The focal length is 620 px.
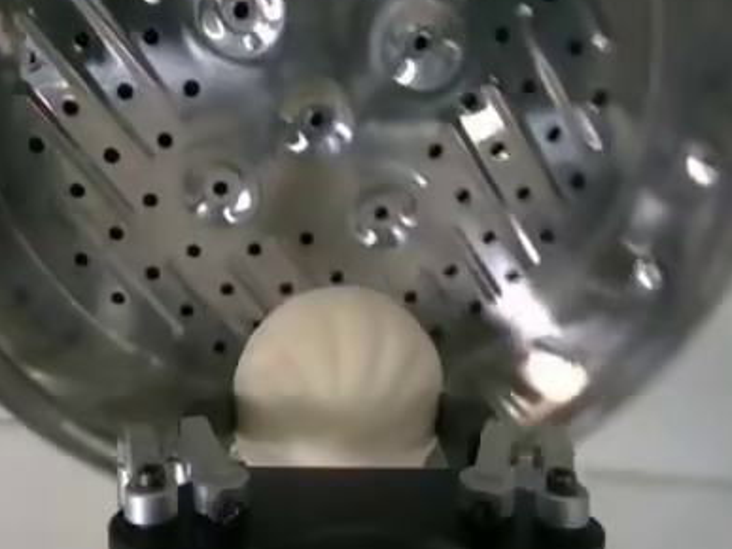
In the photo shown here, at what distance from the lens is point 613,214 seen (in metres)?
0.268

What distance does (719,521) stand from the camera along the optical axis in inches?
21.21

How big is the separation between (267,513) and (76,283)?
6.34 inches

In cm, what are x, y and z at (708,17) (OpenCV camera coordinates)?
(11.3, -8.5, 21.5)

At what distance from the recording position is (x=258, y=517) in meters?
0.146

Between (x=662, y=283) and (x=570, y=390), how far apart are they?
56 mm

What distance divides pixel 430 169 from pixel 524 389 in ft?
0.336

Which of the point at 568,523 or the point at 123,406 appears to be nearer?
the point at 568,523

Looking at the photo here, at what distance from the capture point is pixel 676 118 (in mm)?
241

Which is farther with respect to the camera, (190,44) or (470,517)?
(190,44)

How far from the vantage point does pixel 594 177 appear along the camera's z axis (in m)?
0.268

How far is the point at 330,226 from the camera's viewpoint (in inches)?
10.58

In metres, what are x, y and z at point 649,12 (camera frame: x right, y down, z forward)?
(0.105, -0.098, 0.238)

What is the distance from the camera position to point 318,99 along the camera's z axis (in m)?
0.245

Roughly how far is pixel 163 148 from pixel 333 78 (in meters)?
0.075

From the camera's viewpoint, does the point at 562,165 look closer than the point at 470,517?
No

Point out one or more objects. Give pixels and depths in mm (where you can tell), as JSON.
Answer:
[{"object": "perforated tray", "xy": [318, 103], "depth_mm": 246}, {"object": "pleated bun", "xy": [341, 366]}]

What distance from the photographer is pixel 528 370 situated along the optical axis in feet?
0.904
